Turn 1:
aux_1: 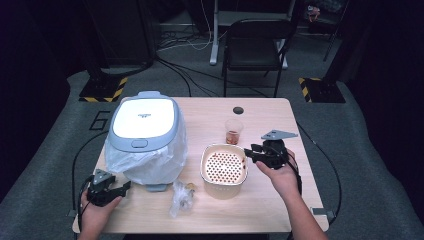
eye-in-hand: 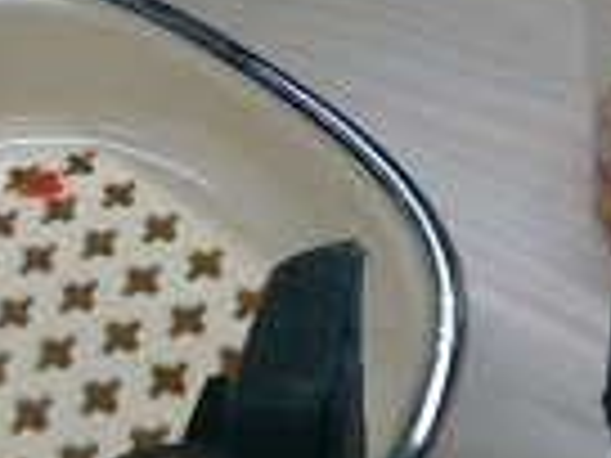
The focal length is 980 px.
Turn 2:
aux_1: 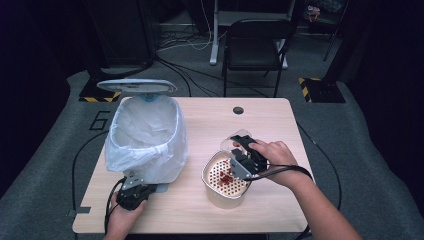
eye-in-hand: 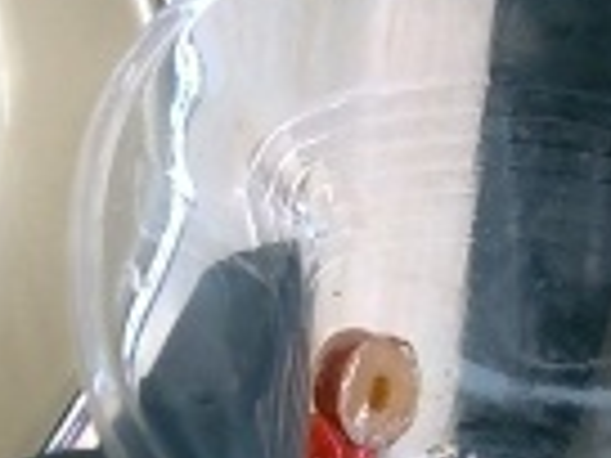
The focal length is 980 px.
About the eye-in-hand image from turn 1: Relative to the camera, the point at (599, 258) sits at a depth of 275 mm.
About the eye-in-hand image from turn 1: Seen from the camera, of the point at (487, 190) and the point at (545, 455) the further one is the point at (487, 190).
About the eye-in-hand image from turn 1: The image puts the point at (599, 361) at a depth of 255 mm.
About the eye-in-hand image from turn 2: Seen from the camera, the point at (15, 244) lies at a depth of 152 mm.
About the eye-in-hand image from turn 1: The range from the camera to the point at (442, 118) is 318 mm.
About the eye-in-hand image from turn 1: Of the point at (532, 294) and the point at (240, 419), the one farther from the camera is the point at (532, 294).
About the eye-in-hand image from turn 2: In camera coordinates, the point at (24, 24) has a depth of 151 mm.
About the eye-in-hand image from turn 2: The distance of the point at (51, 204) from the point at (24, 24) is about 27 mm.
